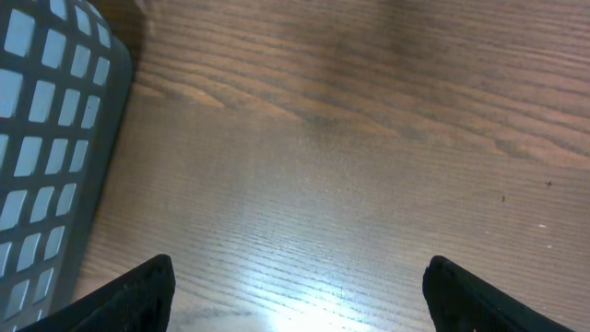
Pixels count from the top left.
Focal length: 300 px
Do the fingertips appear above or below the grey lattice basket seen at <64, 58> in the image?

Below.

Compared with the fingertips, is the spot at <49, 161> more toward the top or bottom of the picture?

Top.

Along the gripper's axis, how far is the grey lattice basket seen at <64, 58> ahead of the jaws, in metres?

0.139 metres.

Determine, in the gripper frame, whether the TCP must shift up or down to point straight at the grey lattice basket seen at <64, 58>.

Up.

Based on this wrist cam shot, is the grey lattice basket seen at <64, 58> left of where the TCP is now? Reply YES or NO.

YES.

